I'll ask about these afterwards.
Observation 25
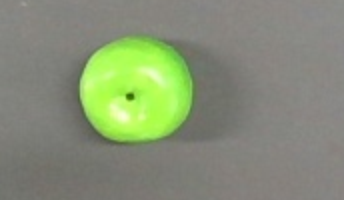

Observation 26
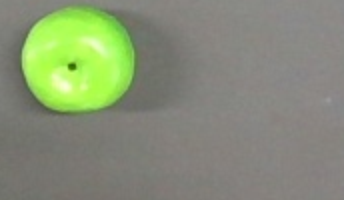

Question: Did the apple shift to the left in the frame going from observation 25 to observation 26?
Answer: yes

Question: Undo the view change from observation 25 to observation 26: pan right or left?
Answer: left

